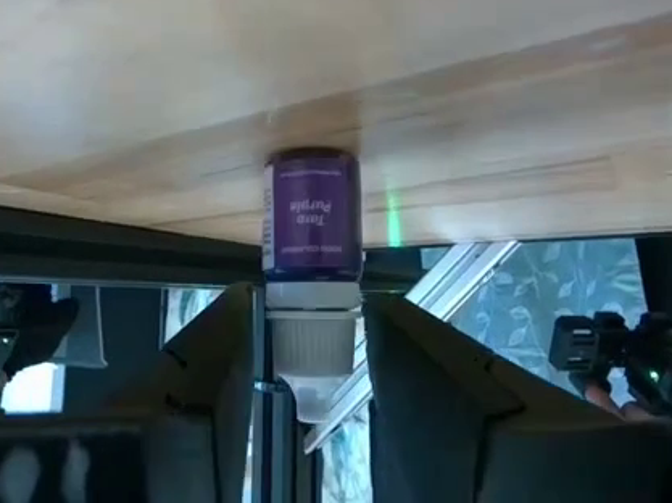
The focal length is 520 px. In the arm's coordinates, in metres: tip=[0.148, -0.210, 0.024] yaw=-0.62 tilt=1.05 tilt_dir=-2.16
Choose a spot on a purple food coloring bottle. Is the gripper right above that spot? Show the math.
Purple food coloring bottle: at (311, 213)
Going straight down, the gripper lands at: (307, 181)
Error right in the picture ~ -0.001 m
Error up in the picture ~ 0.020 m, after correcting for the viewing angle (in raw pixels, the point is below the landing spot)
Picture right, in the arm's axes = (cos(yaw), sin(yaw)) = (cos(-0.62), sin(-0.62)) = (0.814, -0.581)
Picture up, in the arm's axes = (-sin(yaw), cos(yaw)) = (0.581, 0.814)
Move = error right * picture right + error up * picture up = -0.001 * (0.814, -0.581) + 0.020 * (0.581, 0.814) = (0.011, 0.017) m
Target = tip + move = (0.148, -0.210) + (0.011, 0.017) = (0.159, -0.193) m
Length of the move = sqrt(0.011**2 + 0.017**2) = 0.02025 m
Lined up (within 0.02 m)? 0.02025 >= 0.02, so no
